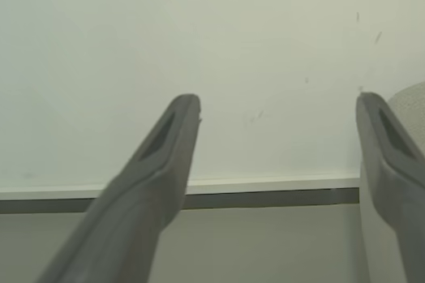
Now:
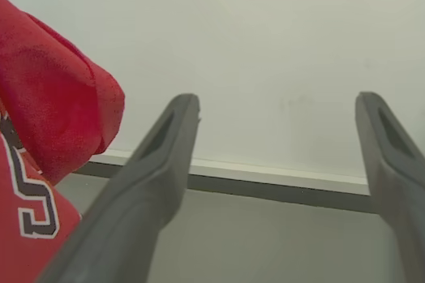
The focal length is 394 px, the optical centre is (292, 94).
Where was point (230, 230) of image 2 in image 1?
[215, 238]
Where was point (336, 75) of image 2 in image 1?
[287, 93]
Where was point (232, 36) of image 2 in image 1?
[199, 72]
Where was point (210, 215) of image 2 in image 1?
[196, 228]
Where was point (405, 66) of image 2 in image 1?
[338, 79]
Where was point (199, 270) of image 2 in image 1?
[192, 273]
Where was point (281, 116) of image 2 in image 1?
[247, 132]
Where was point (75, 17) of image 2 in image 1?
[65, 72]
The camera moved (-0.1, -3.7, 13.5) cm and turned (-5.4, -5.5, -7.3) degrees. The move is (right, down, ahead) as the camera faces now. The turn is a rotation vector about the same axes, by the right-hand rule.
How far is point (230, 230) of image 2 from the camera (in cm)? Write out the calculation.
In image 1: (215, 238)
Lens distortion: small
Corrected for the turn = (215, 238) rotated by (5.4, 5.5, 7.3) degrees = (241, 187)
Parallax in y = 187 - 230 = -43 px
Pixels from centre = 187 - 94 = 93 px
Depth = (focal length * move down - pixels from centre * move ahead) / parallax = (394 * (-3.7) - 93 * 13.5) / (-43) = (-1457.8 - 1255.5) / (-43) = -2713.3 / (-43) = 63.1 cm
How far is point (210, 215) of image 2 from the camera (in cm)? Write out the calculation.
In image 1: (196, 228)
Lens distortion: small
Corrected for the turn = (196, 228) rotated by (5.4, 5.5, 7.3) degrees = (224, 175)
Parallax in y = 175 - 215 = -40 px
Pixels from centre = 175 - 94 = 81 px
Depth = (focal length * move down - pixels from centre * move ahead) / parallax = (394 * (-3.7) - 81 * 13.5) / (-40) = (-1457.8 - 1093.5) / (-40) = -2551.3 / (-40) = 63.8 cm
